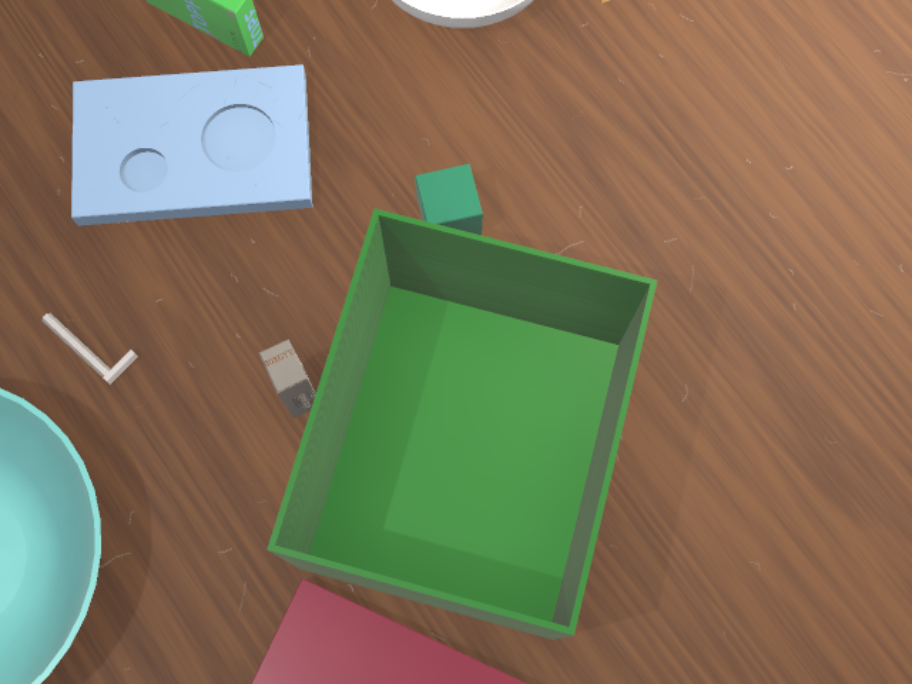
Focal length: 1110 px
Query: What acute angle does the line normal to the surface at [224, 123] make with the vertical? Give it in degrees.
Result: 1
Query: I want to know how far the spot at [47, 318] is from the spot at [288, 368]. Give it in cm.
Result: 16
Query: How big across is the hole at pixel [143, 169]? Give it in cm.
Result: 3
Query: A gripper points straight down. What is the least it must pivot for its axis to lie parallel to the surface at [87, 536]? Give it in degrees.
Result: 33
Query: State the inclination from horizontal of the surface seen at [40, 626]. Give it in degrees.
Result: 38
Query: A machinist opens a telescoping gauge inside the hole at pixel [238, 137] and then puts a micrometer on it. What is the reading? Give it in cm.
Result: 4
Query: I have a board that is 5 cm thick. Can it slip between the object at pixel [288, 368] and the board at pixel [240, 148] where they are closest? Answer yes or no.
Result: yes
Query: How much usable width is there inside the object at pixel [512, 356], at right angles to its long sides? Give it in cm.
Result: 13
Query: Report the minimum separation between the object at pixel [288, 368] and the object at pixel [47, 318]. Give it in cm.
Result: 8
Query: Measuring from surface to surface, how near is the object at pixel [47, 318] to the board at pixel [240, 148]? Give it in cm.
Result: 5
